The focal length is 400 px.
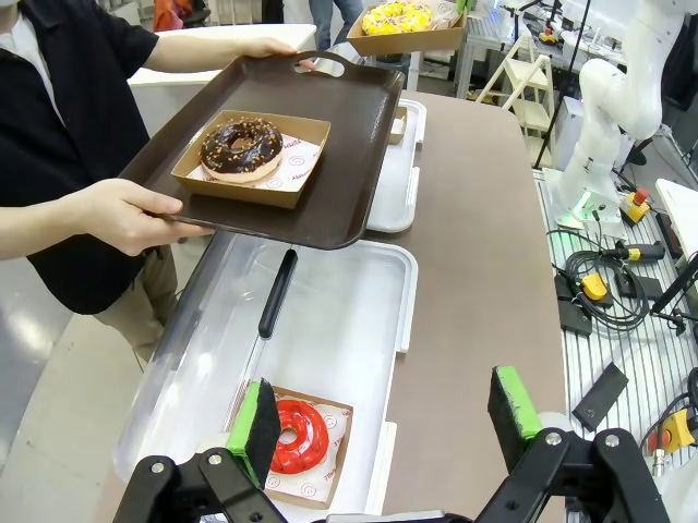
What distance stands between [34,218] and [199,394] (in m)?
0.305

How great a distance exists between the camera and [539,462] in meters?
0.081

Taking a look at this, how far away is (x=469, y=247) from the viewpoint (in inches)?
25.96

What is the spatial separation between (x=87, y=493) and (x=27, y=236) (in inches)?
51.43

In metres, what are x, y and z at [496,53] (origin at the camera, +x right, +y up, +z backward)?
(0.997, 1.433, -2.266)

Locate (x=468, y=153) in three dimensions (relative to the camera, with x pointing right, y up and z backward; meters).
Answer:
(0.268, 0.254, -0.832)

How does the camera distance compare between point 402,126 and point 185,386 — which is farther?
point 402,126

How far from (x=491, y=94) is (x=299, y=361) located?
7.120 ft

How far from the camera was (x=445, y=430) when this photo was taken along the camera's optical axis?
468 mm

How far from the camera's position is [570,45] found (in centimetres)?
169.8

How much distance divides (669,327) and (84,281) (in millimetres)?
1255

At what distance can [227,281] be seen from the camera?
594 millimetres

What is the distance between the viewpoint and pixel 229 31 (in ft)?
4.456

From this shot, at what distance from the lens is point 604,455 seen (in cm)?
7.8

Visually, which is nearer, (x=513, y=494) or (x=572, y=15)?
(x=513, y=494)

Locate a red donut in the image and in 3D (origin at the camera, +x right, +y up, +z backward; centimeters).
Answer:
[301, 435], at (-5.4, -19.6, -43.0)

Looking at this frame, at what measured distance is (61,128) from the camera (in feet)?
1.431

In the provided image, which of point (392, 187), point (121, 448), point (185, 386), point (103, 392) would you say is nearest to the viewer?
point (121, 448)
